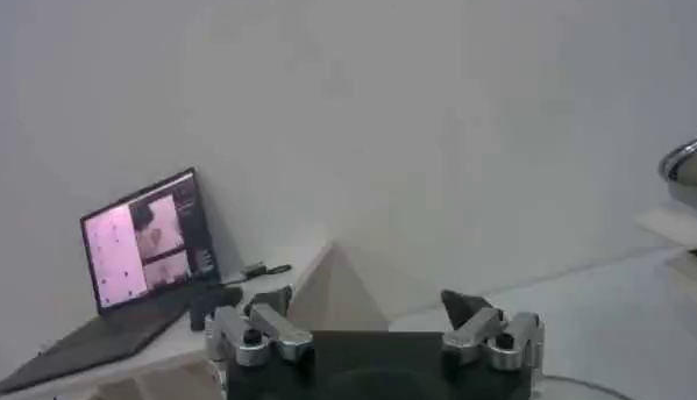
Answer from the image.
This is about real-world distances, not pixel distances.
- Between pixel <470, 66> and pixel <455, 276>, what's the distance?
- about 395mm
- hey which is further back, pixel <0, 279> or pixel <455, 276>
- pixel <0, 279>
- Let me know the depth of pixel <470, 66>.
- about 669mm
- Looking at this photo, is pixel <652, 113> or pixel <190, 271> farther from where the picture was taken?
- pixel <190, 271>
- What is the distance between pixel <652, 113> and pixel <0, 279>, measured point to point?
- about 1625mm
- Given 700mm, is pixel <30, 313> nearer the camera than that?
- no
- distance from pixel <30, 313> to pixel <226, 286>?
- about 823mm
